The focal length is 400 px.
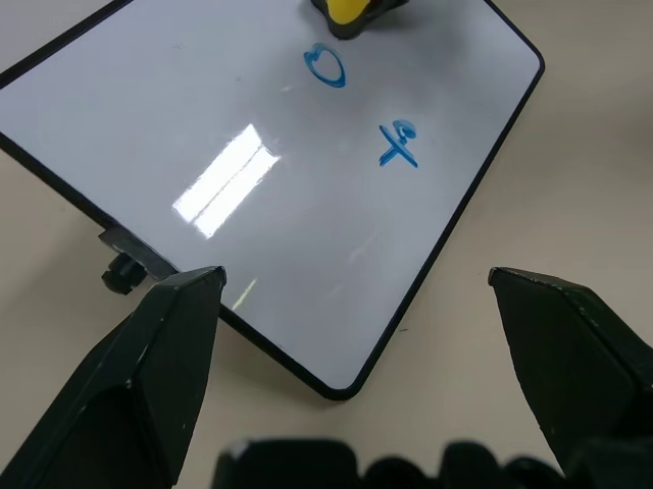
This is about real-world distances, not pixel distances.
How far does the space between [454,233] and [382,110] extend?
3.19 inches

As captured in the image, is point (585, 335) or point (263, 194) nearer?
point (585, 335)

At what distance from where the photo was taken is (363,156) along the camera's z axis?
0.20 metres

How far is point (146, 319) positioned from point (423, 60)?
0.23 metres

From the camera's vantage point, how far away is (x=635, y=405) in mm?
59

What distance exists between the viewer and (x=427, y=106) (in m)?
0.23

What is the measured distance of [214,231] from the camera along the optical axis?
0.544 feet

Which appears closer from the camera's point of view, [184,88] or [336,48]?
[184,88]

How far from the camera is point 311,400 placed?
0.19 meters

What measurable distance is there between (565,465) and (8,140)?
18.9cm

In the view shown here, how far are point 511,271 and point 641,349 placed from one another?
36 millimetres

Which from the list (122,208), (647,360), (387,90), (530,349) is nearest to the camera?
(647,360)

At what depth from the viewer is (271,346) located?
0.542 feet

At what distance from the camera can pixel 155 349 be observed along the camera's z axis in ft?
0.21

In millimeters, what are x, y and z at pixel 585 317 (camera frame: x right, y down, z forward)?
(45, 12, 69)

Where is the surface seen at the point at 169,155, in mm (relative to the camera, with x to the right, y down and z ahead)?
(-64, -38, 165)

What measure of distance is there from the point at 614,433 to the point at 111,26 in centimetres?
21.0

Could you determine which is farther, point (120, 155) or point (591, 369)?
point (120, 155)

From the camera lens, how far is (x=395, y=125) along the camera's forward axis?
8.45 inches

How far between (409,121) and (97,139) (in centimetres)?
15.2

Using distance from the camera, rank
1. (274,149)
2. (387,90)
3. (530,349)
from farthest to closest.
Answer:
(387,90)
(274,149)
(530,349)

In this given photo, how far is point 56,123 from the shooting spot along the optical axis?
0.15m

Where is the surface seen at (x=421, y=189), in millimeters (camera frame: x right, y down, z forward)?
(51, -31, 212)
